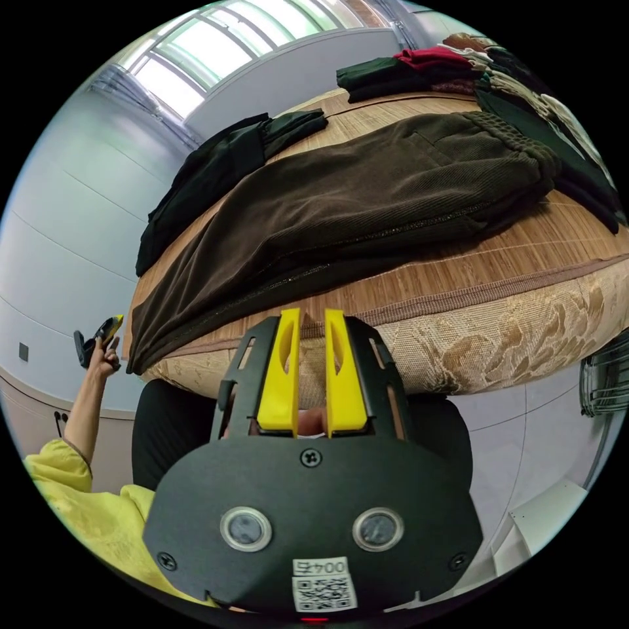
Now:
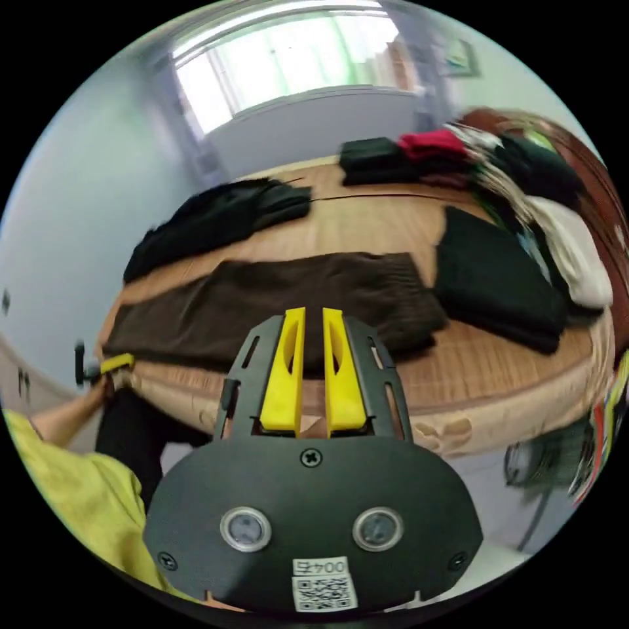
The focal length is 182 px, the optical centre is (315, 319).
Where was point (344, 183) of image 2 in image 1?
[350, 101]
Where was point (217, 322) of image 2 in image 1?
[250, 231]
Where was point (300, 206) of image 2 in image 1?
[315, 120]
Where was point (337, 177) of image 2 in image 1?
[340, 101]
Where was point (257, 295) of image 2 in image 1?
[297, 187]
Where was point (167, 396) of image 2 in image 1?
[196, 358]
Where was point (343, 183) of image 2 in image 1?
[350, 101]
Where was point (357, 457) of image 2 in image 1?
on the gripper
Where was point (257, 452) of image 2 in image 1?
on the gripper
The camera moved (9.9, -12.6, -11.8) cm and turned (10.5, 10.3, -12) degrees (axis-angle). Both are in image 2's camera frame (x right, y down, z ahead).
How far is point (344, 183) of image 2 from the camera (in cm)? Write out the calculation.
Same point in image 1: (350, 101)
Lens distortion: too large to triangulate
Depth ≈ 68.8 cm
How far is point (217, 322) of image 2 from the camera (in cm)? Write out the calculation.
Same point in image 1: (250, 231)
Lens distortion: too large to triangulate
Depth ≈ 38.9 cm
